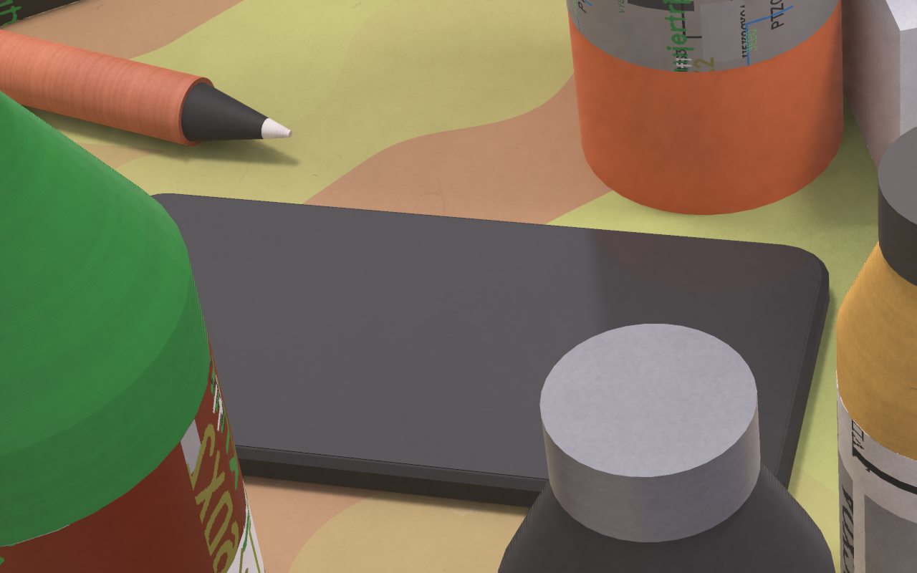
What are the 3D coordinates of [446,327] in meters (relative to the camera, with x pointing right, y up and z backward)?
(-0.002, -0.009, -0.554)

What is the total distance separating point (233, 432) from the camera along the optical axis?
21.16 inches

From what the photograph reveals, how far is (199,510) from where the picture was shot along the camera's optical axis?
0.407 meters

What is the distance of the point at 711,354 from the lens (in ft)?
1.212

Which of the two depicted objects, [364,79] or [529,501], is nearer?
[529,501]

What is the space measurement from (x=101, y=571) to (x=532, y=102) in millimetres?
251

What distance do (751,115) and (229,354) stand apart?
0.402ft

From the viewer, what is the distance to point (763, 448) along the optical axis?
1.699 ft

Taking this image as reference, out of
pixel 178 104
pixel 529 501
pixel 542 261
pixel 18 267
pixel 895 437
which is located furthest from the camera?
pixel 178 104

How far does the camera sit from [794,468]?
52.4 cm

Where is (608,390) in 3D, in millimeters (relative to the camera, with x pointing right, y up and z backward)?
(21, -14, -366)

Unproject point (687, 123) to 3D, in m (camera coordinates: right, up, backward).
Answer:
(0.049, 0.035, -0.567)

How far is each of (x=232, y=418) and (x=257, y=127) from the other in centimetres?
9.3

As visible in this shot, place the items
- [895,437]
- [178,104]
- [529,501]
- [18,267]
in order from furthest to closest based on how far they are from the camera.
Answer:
[178,104], [529,501], [895,437], [18,267]

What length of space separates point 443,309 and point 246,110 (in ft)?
0.273

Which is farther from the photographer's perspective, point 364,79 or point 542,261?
point 364,79

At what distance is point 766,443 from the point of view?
519 millimetres

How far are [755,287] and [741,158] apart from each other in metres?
0.035

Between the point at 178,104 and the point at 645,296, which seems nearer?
the point at 645,296

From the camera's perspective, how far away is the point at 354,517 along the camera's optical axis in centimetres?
52.8

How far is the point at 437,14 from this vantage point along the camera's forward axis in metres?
0.650

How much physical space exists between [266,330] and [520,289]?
0.054 metres

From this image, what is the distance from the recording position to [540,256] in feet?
1.860
